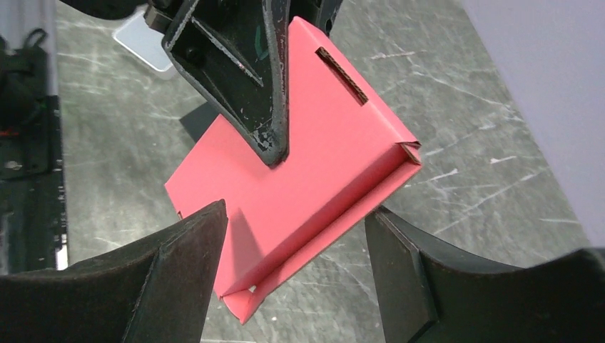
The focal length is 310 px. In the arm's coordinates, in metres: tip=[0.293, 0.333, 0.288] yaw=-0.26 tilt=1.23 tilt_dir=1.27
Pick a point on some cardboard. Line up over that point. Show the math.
Cardboard: at (297, 203)
Where the gripper would land: (296, 208)
Offset right in the image ≈ 0.000 m
Offset up in the image ≈ 0.000 m
Image right, in the arm's axes = (cos(yaw), sin(yaw)) = (cos(-0.26), sin(-0.26)) = (0.966, -0.257)
Image up, in the arm's axes = (-sin(yaw), cos(yaw)) = (0.257, 0.966)
Move = offset right · image right + offset up · image up = 0.000 · (0.966, -0.257) + 0.000 · (0.257, 0.966) = (0.000, 0.000) m
Goal = tip + move = (0.293, 0.333) + (0.000, 0.000) = (0.293, 0.333) m
Distance to move = √(0.000² + 0.000²) = 0.000 m
Lined up already (within 0.02 m)? 0.000 < 0.02, so yes
